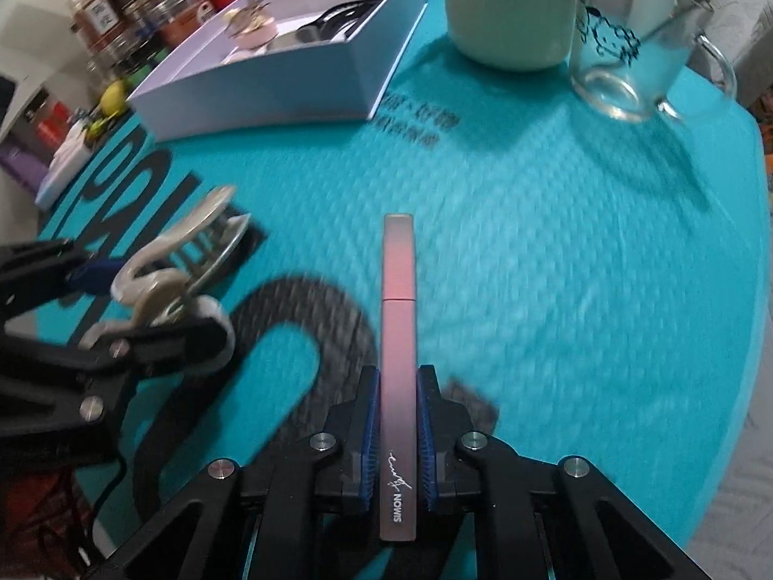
Which is closer to the camera if you compare the slim pink lip gloss tube at column 399, row 328 and the teal mat at column 540, row 254?
=> The slim pink lip gloss tube
Confirm or deny: the slim pink lip gloss tube at column 399, row 328 is wider than 3 cm. True or false?
=> False
Length of the straight line joining the cream character jar at column 511, row 8 and the teal mat at column 540, row 254? Round it.
=> 16 cm
